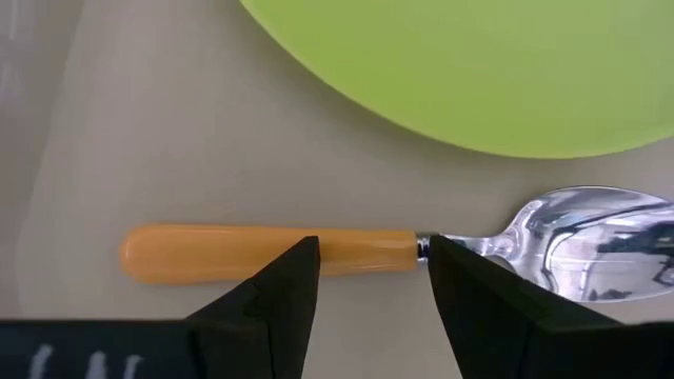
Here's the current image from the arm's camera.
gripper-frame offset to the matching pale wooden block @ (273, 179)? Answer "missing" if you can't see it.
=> missing
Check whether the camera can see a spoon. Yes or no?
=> yes
